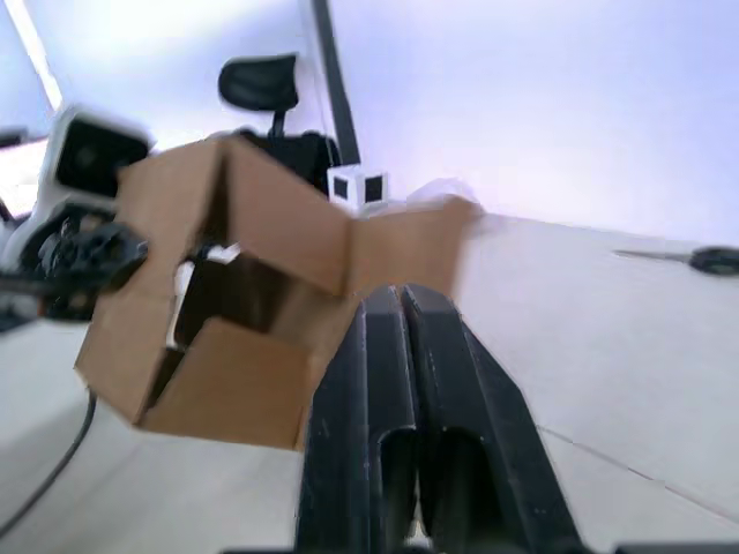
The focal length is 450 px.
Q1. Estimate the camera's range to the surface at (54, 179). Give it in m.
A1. Around 0.238 m.

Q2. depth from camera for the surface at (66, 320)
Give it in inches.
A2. Around 9.3 in.

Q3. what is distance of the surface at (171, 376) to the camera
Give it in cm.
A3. Around 15.6 cm.

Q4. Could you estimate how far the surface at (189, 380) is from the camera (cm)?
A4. Around 15.8 cm.

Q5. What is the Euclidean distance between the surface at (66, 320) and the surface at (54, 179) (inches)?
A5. Around 3.0 in.

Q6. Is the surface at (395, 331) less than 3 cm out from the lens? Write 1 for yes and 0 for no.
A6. 0

